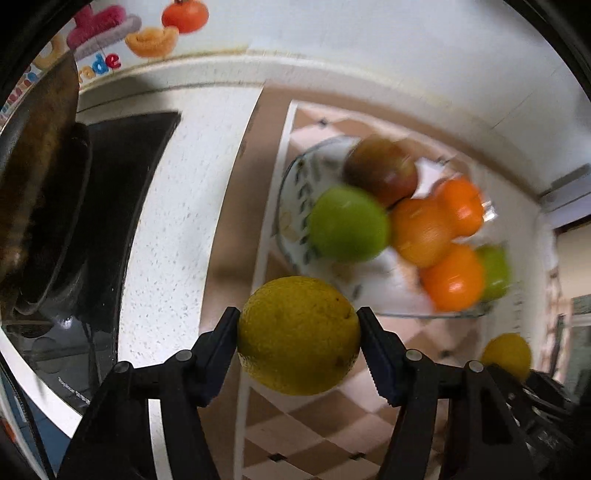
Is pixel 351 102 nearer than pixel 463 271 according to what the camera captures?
No

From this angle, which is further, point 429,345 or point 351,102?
point 351,102

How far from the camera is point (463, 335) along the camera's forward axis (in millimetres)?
193

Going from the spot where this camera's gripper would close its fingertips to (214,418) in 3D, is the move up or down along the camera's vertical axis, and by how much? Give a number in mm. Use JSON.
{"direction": "down", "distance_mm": 119}

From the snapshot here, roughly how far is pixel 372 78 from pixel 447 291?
24.9 centimetres

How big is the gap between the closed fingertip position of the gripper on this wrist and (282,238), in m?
0.06

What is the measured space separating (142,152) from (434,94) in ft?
1.22

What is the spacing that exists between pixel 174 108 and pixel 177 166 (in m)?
0.10

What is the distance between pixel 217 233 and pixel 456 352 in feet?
0.91

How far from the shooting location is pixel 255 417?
0.16 m

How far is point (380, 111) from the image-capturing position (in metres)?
0.24

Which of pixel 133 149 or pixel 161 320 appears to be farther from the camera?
pixel 133 149

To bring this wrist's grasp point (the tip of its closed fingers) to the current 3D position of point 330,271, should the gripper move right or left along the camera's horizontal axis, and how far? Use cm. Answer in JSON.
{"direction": "right", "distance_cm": 2.7}

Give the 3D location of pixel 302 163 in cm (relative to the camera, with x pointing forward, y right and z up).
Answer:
(18.3, 0.5, 7.4)

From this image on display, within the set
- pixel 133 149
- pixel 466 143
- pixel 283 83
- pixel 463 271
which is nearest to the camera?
pixel 463 271

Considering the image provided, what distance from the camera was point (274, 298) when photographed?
0.317 ft

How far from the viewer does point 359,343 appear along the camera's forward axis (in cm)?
9.6

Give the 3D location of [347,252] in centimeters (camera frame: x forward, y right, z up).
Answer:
(15.1, 3.4, -0.1)

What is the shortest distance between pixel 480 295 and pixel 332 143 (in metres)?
0.19

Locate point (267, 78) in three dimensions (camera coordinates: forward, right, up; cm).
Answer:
(22.6, -3.7, 21.8)

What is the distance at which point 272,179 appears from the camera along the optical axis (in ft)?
0.67

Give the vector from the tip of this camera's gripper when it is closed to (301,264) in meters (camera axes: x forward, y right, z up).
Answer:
(0.036, 0.004, 0.024)

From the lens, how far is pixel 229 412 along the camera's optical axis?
15.8 cm

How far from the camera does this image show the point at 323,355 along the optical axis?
0.271ft

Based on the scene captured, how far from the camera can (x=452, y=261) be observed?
149 millimetres

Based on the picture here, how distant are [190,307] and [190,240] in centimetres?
6.0

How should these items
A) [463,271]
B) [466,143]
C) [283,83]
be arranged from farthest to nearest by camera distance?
[466,143] > [283,83] > [463,271]
